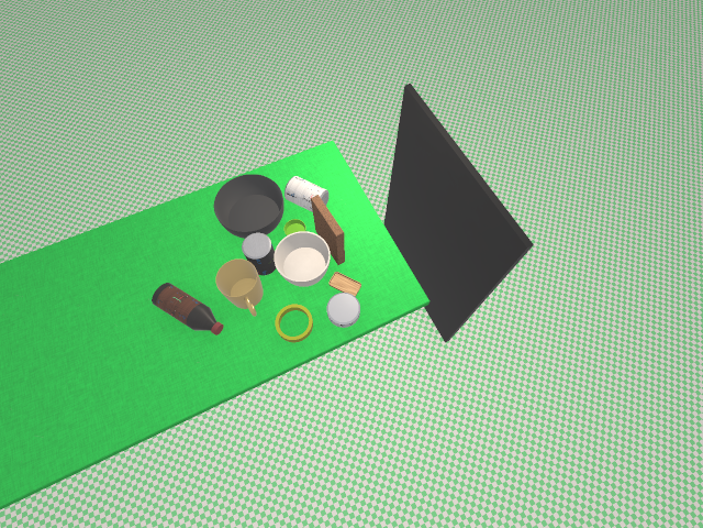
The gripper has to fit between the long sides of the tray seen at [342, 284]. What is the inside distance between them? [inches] 1.6 inches
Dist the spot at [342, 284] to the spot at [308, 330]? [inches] 6.2 inches
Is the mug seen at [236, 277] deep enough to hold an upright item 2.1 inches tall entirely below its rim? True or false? true
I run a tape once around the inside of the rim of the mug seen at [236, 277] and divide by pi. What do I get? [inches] 3.8 inches
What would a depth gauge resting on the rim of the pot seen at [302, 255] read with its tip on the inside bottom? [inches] 2.4 inches
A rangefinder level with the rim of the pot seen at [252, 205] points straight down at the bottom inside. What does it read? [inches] 2.8 inches
